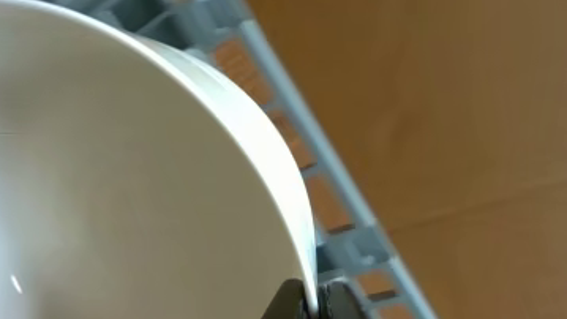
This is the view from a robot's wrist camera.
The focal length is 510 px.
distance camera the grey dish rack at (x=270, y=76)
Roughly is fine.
33 cm
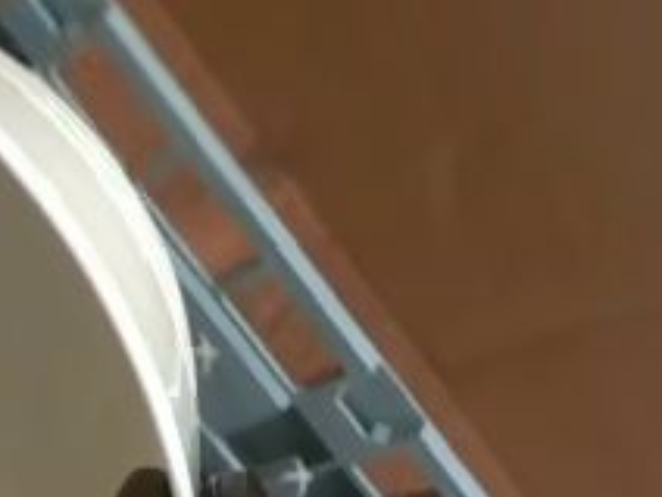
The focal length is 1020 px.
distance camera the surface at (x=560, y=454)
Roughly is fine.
58 cm
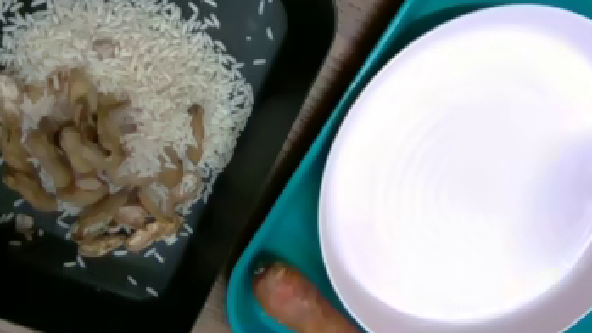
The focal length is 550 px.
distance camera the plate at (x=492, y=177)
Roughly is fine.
30 cm
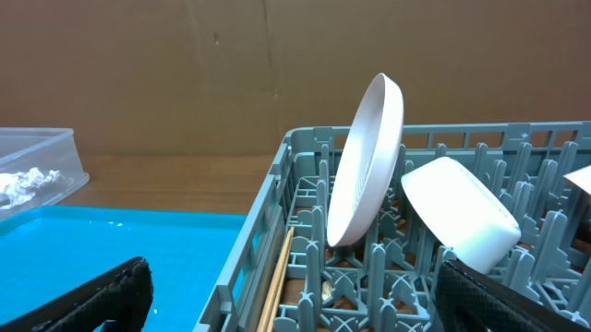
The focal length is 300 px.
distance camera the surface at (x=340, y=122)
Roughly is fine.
59 cm
